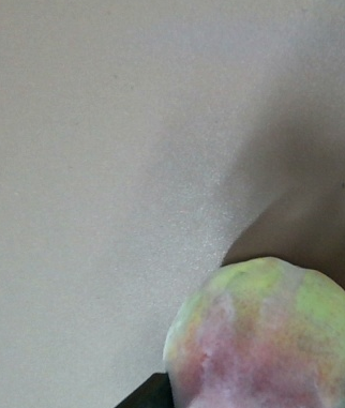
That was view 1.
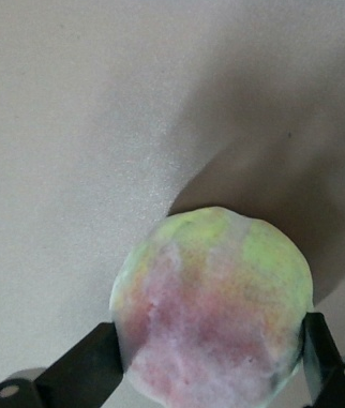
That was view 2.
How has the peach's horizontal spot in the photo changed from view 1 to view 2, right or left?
left
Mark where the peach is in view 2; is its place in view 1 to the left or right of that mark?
right
